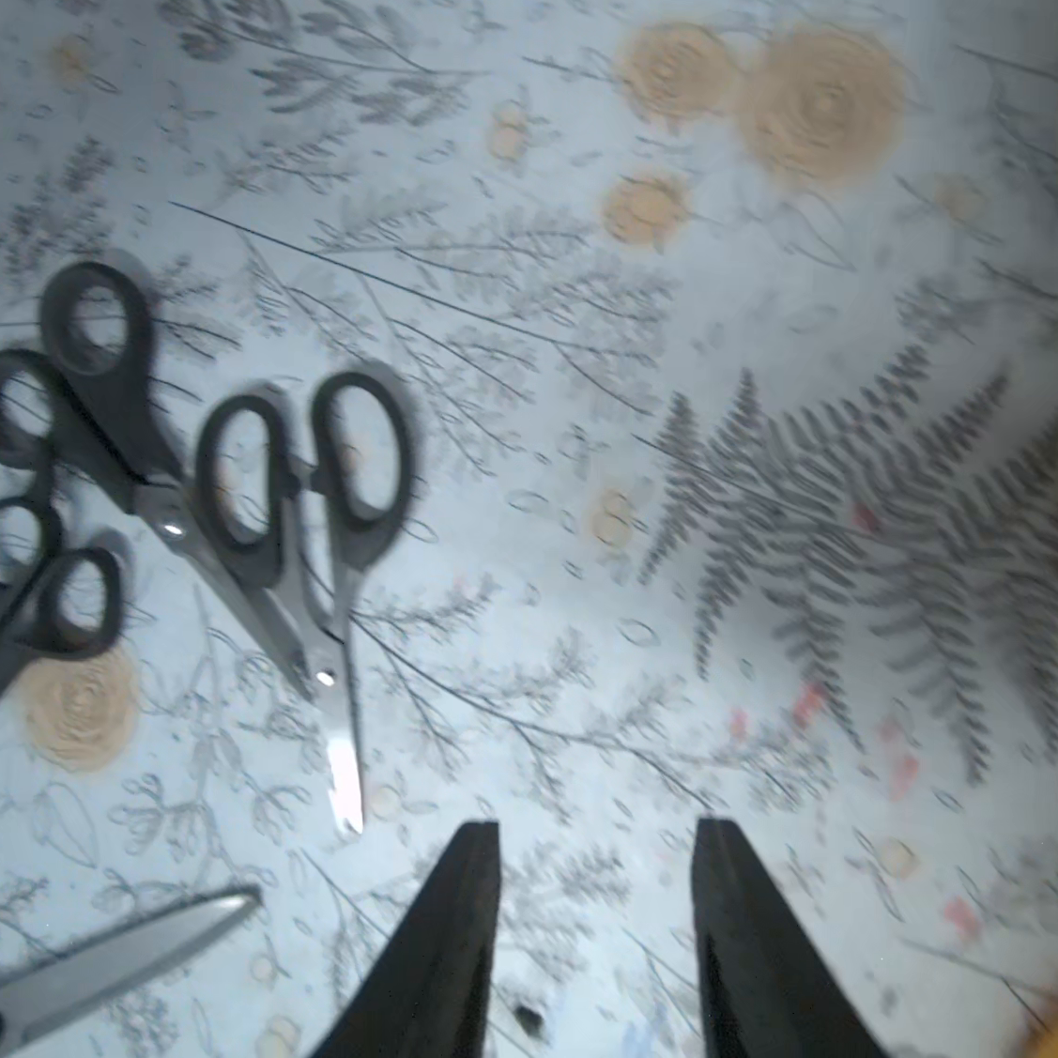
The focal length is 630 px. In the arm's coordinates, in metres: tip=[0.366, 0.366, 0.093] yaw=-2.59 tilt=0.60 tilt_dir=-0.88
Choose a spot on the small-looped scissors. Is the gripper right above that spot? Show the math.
Small-looped scissors: at (106, 437)
Spot straight below the gripper: (624, 736)
Offset right in the picture ≈ -0.151 m
Offset up in the picture ≈ 0.077 m
Picture right, in the arm's axes = (cos(yaw), sin(yaw)) = (cos(-2.59), sin(-2.59)) = (-0.852, -0.524)
Picture up, in the arm's axes = (-sin(yaw), cos(yaw)) = (0.524, -0.852)
Move = offset right × picture right + offset up × picture up = -0.151 × (-0.852, -0.524) + 0.077 × (0.524, -0.852) = (0.169, 0.014) m
Goal = tip + move = (0.366, 0.366) + (0.169, 0.014) = (0.535, 0.380) m
Distance to move = √(0.169² + 0.014²) = 0.170 m
Lined up (within 0.02 m)? 0.170 ≥ 0.02, so no
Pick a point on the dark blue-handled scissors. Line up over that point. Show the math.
Dark blue-handled scissors: at (18, 629)
Spot straight below the gripper: (624, 736)
Offset right in the picture ≈ -0.174 m
Offset up in the picture ≈ 0.025 m
Picture right, in the arm's axes = (cos(yaw), sin(yaw)) = (cos(-2.59), sin(-2.59)) = (-0.852, -0.524)
Picture up, in the arm's axes = (-sin(yaw), cos(yaw)) = (0.524, -0.852)
Move = offset right × picture right + offset up × picture up = -0.174 × (-0.852, -0.524) + 0.025 × (0.524, -0.852) = (0.161, 0.070) m
Goal = tip + move = (0.366, 0.366) + (0.161, 0.070) = (0.527, 0.436) m
Distance to move = √(0.161² + 0.070²) = 0.176 m
Lined up already (within 0.02 m)? 0.176 ≥ 0.02, so no
